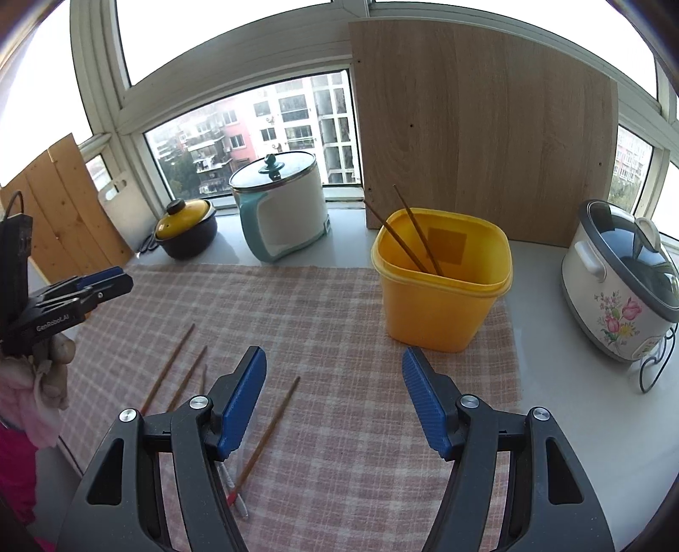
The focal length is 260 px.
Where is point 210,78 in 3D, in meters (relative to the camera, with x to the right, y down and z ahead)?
(-0.265, -0.438, 0.383)

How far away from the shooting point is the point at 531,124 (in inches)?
11.54

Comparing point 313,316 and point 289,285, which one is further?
point 289,285

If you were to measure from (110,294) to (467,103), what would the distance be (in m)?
0.548

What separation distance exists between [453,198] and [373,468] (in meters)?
0.448

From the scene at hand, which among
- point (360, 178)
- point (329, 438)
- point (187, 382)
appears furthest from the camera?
point (360, 178)

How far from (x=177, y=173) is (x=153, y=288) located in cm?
40.6

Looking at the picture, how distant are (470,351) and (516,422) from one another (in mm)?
272

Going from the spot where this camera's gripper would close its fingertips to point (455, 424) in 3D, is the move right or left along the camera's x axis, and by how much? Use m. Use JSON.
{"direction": "right", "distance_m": 0.037}

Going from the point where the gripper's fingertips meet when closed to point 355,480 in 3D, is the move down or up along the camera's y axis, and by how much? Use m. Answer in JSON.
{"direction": "down", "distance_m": 0.175}

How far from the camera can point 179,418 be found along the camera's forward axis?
64mm

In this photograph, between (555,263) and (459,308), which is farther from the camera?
(555,263)

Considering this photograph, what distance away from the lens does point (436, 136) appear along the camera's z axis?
37.0 cm

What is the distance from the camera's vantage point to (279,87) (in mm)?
455

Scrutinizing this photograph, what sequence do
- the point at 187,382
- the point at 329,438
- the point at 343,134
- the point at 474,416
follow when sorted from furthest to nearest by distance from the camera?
1. the point at 343,134
2. the point at 187,382
3. the point at 329,438
4. the point at 474,416

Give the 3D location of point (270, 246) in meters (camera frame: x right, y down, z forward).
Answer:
(-0.111, -0.063, 0.442)

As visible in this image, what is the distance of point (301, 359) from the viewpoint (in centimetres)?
34.0

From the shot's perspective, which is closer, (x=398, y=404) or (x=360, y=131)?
(x=398, y=404)

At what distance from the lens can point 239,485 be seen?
0.730 feet

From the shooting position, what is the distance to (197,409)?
0.229ft

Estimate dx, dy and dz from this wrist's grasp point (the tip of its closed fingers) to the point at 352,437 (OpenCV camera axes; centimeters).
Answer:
(2.0, 13.8, 12.9)

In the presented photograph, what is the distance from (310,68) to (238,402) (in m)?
0.546

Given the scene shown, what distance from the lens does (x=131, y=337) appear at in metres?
0.401

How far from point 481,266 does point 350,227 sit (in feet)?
0.981

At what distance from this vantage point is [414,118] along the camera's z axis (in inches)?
14.25

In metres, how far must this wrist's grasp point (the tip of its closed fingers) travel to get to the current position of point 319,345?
0.227

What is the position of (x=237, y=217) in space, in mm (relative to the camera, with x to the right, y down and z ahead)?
(-255, -171, 640)
